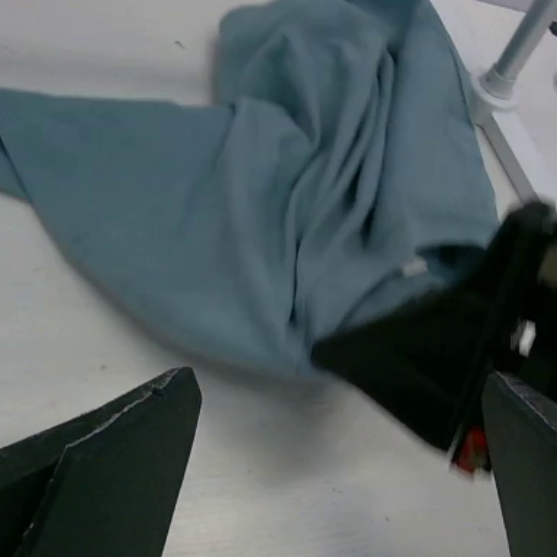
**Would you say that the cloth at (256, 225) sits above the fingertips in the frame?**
yes

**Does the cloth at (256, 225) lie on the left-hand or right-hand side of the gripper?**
left

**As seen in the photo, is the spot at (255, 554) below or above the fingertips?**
below

